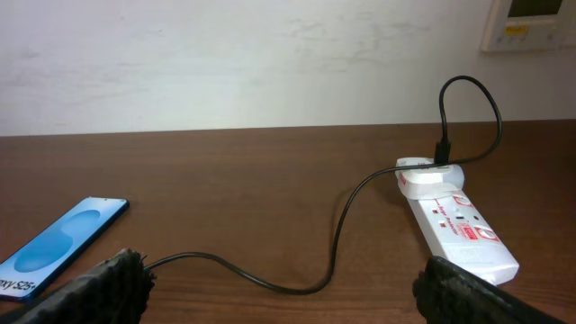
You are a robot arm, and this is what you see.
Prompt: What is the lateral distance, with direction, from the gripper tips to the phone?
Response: 0.268 m to the left

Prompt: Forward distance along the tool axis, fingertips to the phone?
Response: 0.174 m

